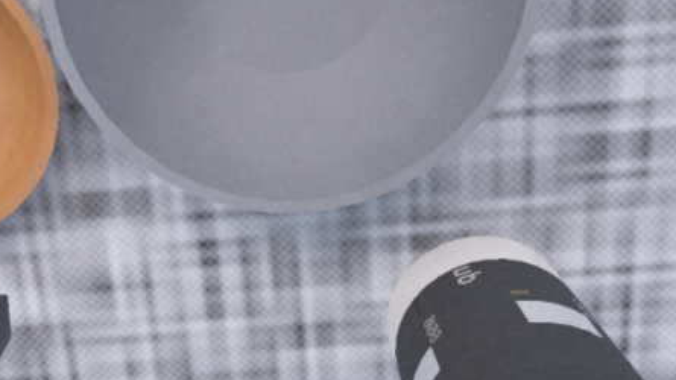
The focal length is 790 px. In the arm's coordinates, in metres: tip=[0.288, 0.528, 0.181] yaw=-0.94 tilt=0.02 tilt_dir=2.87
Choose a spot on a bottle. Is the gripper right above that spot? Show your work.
Bottle: at (511, 350)
Where the gripper would land: (304, 100)
Offset right in the image: about 0.043 m
Offset up in the image: about -0.043 m
Image right, in the arm's axes = (cos(yaw), sin(yaw)) = (cos(-0.94), sin(-0.94)) = (0.590, -0.808)
Image up, in the arm's axes = (-sin(yaw), cos(yaw)) = (0.808, 0.590)
Move = offset right * image right + offset up * image up = 0.043 * (0.590, -0.808) + (-0.043) * (0.808, 0.590) = (-0.009, -0.060) m
New position = tip + move = (0.288, 0.528) + (-0.009, -0.060) = (0.279, 0.468) m
Length of the move = sqrt((-0.009)^2 + (-0.060)^2) = 0.061 m
Lined up (within 0.02 m)? 0.061 >= 0.02, so no
